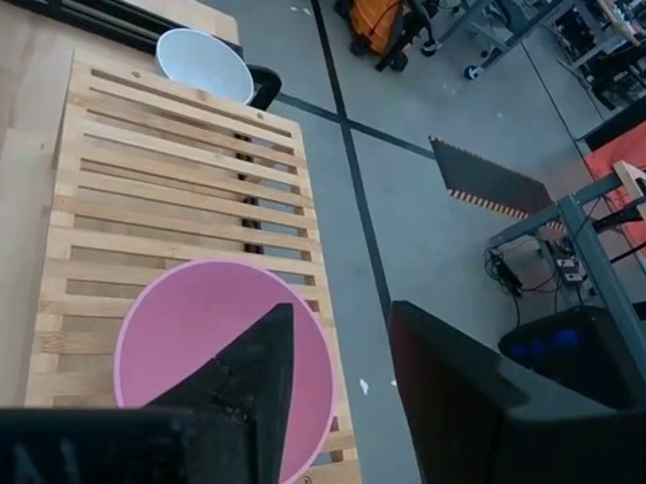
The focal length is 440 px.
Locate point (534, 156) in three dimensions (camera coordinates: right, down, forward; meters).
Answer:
(1.854, -0.749, 3.917)

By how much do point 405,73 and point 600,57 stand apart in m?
4.016

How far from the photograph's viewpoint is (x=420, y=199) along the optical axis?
254.5cm

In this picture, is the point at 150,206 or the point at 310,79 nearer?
the point at 150,206

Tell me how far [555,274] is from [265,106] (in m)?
2.368

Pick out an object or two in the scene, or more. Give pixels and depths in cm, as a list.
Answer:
- pink bowl (181, 321): 29.1 cm
- light wooden slatted shelf (175, 148): 40.6 cm

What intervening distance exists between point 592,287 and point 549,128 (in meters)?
2.591

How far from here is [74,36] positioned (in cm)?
60.3

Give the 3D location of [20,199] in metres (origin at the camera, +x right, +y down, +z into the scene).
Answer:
(-0.335, -0.047, 0.461)

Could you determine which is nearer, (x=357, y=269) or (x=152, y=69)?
(x=152, y=69)

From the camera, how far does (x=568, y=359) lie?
2075 mm

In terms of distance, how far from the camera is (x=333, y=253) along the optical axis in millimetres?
1923

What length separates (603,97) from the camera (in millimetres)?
5798

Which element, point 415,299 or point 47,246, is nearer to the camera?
point 47,246

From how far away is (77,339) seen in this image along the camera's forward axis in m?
0.285

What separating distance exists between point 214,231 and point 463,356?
33.8cm

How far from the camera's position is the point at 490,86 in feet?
13.388

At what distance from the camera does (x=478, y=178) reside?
10.183ft
